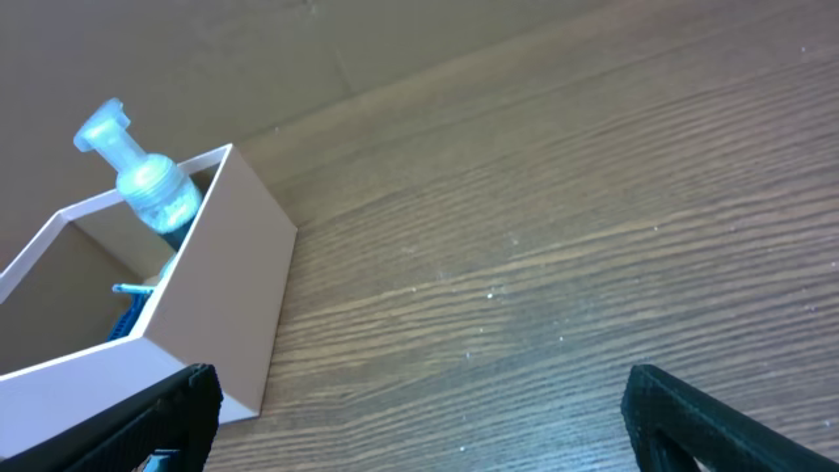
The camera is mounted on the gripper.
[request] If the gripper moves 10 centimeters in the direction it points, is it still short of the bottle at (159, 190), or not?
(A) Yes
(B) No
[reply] A
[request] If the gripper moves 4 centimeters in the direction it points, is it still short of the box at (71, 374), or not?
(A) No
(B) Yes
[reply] B
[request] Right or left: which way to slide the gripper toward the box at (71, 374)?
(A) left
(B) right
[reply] A
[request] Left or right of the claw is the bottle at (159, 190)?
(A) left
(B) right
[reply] A
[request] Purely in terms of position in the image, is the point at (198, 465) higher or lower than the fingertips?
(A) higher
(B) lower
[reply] B
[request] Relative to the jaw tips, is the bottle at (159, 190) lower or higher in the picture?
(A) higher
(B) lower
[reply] A
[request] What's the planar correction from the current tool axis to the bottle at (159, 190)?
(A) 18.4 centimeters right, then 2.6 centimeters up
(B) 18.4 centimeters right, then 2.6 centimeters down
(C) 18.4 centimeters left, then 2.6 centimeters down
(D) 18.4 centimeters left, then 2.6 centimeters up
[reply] C
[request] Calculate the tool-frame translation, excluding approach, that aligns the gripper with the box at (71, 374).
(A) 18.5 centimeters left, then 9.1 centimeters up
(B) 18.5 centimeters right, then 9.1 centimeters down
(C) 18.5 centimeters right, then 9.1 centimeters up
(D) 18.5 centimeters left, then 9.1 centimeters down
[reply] D
